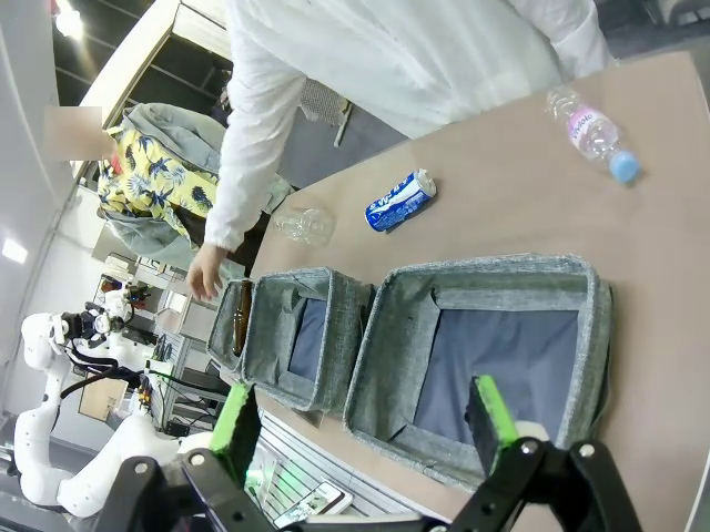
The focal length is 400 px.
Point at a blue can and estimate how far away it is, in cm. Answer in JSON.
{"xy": [415, 191], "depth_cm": 61.3}
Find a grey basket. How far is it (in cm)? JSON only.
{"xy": [388, 382], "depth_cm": 52.0}
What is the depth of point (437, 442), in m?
0.444
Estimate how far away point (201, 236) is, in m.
1.318
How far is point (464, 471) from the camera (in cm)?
38.9
